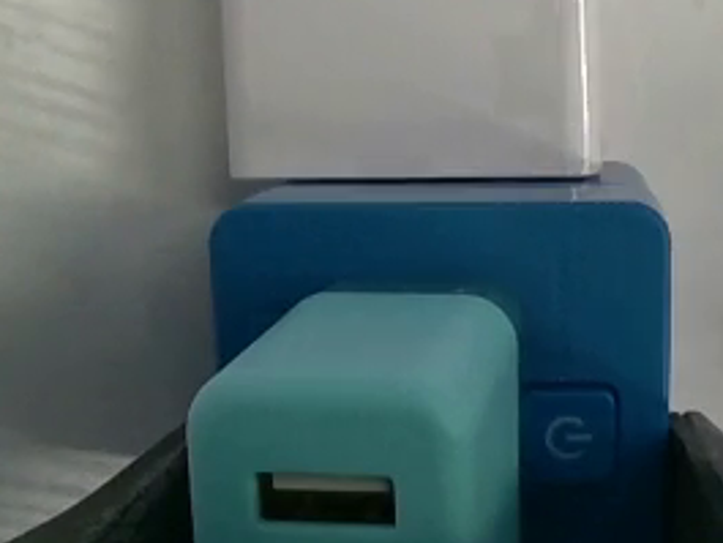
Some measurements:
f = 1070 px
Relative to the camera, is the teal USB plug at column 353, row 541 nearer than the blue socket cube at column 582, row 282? Yes
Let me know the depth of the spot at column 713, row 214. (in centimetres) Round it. About 25 cm
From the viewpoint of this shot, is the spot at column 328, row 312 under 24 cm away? Yes
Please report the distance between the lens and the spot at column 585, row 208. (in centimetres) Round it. About 13 cm
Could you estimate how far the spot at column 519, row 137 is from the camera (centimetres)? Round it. About 14 cm
